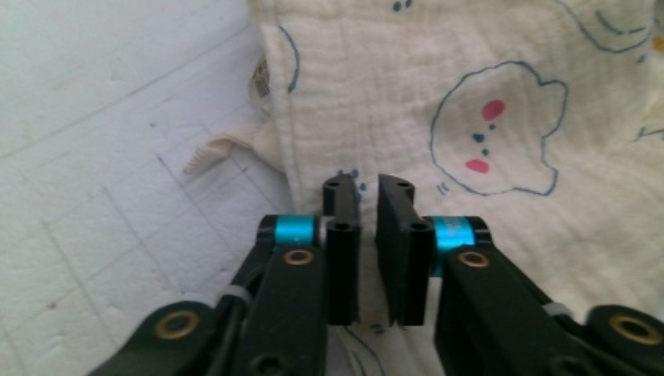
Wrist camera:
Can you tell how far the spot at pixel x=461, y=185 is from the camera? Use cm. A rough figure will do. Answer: 11
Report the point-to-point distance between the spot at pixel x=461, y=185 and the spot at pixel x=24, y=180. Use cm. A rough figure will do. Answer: 15
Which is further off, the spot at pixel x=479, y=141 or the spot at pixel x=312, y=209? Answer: spot at pixel x=479, y=141
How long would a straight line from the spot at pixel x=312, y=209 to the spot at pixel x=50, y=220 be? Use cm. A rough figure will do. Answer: 8
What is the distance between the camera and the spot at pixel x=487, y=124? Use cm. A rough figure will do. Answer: 12
